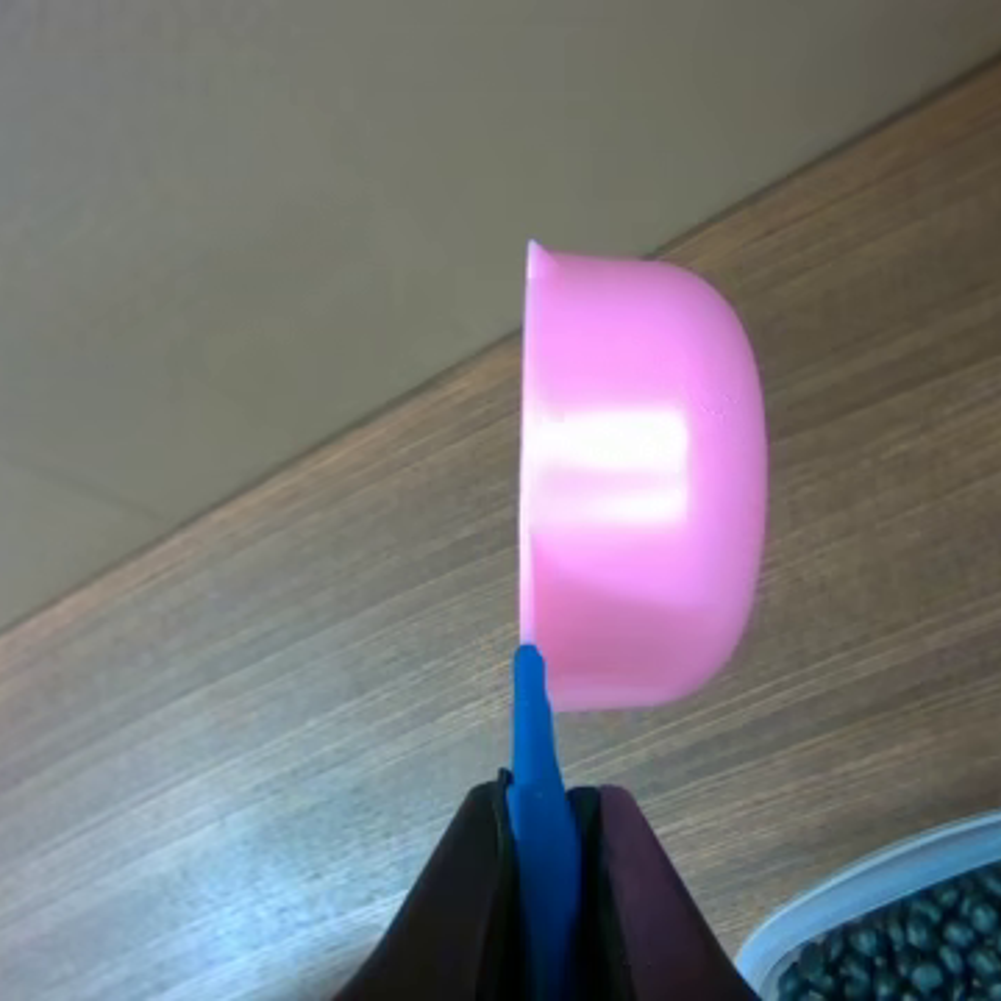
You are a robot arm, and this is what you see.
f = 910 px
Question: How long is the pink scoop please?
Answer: 2.3 inches

